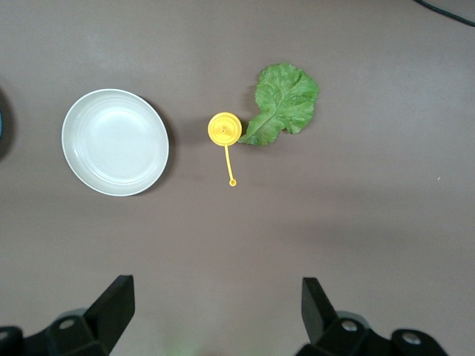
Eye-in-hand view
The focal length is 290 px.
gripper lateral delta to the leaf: 4 inches right
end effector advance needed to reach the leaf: 15 inches
